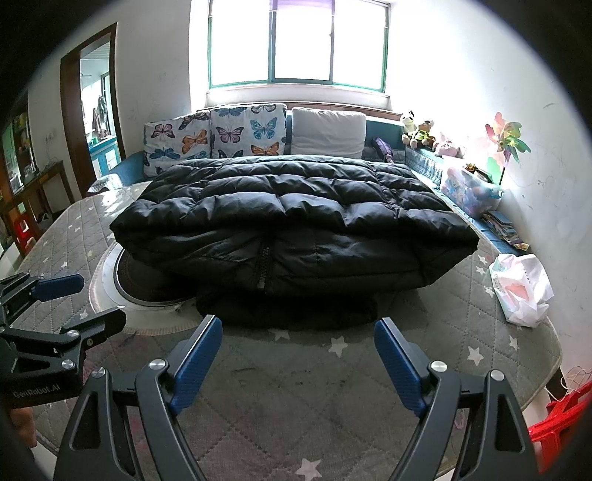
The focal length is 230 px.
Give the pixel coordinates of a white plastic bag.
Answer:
[522, 289]

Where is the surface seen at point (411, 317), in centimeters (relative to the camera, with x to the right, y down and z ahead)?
(13.5, 7.2, 24.0)

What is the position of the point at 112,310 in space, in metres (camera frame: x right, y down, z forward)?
(-0.164, 0.048, 0.147)

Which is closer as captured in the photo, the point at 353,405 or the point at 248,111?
the point at 353,405

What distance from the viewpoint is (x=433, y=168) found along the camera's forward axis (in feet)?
5.17

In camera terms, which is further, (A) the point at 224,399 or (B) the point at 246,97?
(B) the point at 246,97

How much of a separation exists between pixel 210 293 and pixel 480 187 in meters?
1.59

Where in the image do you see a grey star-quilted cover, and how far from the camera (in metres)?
(333, 407), 0.163 metres

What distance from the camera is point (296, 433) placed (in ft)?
0.47

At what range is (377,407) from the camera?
160mm

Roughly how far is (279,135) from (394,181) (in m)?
1.69

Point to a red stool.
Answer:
(559, 422)

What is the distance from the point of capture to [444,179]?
1397 mm

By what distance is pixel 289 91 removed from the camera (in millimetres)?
2094

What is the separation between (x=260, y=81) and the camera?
2122 mm

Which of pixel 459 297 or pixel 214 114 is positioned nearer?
pixel 459 297

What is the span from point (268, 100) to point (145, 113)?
135.8 cm

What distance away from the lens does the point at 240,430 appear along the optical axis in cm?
14.5

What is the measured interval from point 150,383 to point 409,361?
0.10 meters

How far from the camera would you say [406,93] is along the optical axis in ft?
6.28
